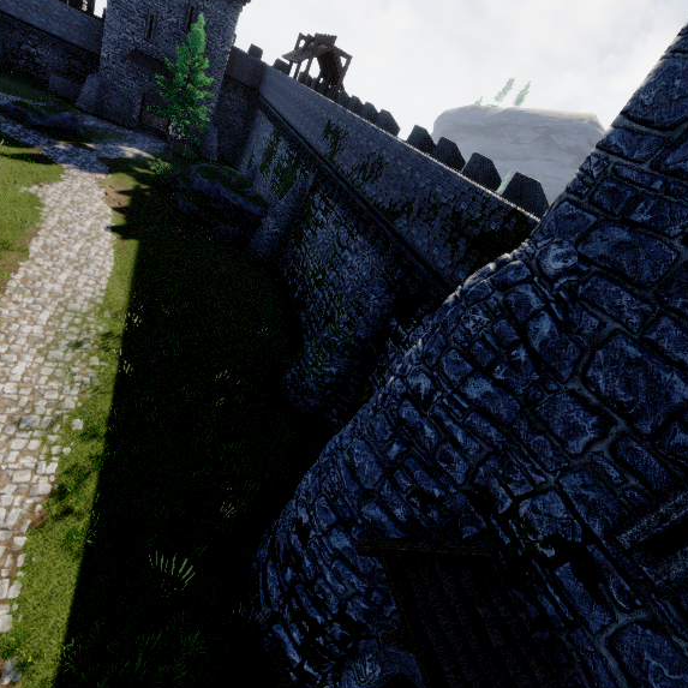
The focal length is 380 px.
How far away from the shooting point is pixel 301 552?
8251 millimetres

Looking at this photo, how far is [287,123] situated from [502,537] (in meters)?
30.3

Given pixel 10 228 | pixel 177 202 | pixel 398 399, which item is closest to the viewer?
pixel 398 399

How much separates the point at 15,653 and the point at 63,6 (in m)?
46.9

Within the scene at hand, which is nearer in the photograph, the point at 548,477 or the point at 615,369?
the point at 615,369

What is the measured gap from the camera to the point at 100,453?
10434mm

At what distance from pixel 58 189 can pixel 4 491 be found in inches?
734

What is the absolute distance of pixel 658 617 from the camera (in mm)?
4077

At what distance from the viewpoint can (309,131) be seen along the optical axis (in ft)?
77.4

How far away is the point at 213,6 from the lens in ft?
108

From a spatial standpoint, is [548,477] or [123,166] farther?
[123,166]

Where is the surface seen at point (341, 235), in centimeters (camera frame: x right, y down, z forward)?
(-12, -524, 1852)

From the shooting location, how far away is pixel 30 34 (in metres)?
33.1

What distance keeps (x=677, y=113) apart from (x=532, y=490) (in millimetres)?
5055

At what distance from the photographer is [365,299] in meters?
14.3

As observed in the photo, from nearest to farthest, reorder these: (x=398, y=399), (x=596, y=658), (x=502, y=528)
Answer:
(x=596, y=658)
(x=502, y=528)
(x=398, y=399)

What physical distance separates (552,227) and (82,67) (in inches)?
1872

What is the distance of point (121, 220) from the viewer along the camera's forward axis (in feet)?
70.1

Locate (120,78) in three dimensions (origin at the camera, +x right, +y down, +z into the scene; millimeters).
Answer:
(-20323, -24150, 34133)

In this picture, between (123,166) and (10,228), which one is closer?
(10,228)

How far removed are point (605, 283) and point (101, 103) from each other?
44.6 metres

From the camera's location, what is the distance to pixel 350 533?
7561 millimetres

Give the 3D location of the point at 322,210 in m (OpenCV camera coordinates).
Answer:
(-1.19, -7.35, 21.01)
